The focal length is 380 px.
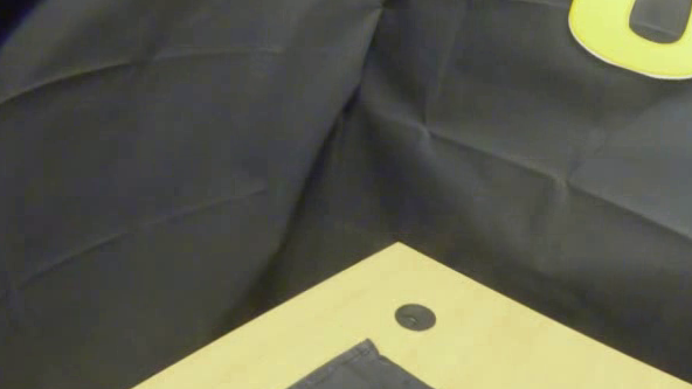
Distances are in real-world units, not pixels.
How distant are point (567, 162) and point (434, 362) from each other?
1.580 ft

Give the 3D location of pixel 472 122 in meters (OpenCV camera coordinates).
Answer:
(0.270, -0.192, 0.786)

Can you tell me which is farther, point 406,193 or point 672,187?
point 406,193

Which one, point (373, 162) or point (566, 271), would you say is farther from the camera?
point (373, 162)

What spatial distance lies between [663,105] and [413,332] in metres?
0.60

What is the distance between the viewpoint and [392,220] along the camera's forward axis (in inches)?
42.08

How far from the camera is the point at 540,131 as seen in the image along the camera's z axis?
647mm

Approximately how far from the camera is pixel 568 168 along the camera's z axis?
60.1 centimetres

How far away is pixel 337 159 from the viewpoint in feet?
3.97

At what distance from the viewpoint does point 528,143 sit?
2.196ft

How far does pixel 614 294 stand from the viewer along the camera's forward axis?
0.52 m

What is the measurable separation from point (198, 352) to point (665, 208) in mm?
760

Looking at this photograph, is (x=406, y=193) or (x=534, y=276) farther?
(x=406, y=193)

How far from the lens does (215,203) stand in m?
0.94

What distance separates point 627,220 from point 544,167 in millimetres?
201

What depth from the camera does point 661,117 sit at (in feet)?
1.51

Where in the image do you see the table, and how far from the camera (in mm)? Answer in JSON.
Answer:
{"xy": [544, 367], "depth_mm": 377}

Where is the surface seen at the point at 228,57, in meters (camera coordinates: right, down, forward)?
(-0.312, -0.381, 0.827)
